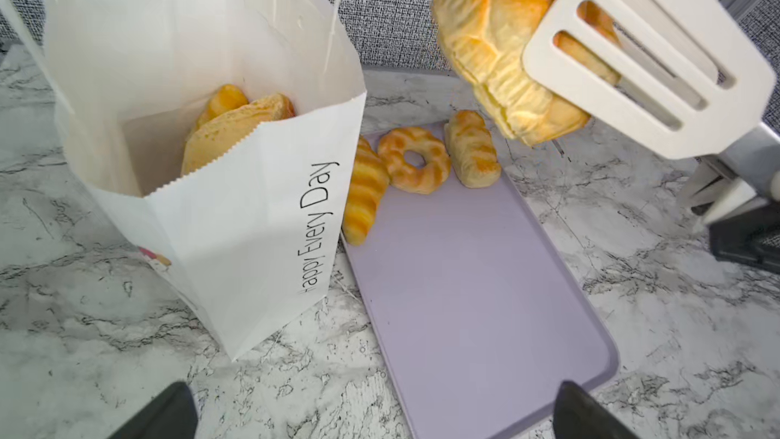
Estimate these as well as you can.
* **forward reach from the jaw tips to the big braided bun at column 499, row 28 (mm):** 89
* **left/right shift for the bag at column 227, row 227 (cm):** left 7.4
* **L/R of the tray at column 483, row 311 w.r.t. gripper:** right
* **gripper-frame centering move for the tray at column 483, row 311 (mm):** right 135, down 220
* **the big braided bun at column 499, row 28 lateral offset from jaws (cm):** right 5.1
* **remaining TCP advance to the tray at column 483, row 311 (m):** 0.261
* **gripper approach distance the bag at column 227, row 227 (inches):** 4.2
